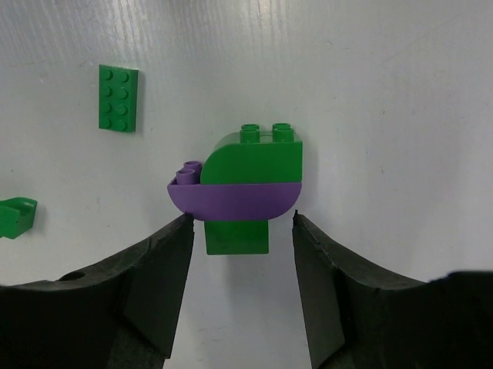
1. check: width of the flat green plate < 4 cm? Reply YES or NO.
YES
2. I'd like the distance from the camera to the green block.
Approximately 15.0 cm
3. I'd like the real length of the flat green plate, please.
Approximately 3.1 cm
4. Find the real distance, not the image one, between the flat green plate @ x=118, y=98 and the green block @ x=236, y=237.
Approximately 9.1 cm
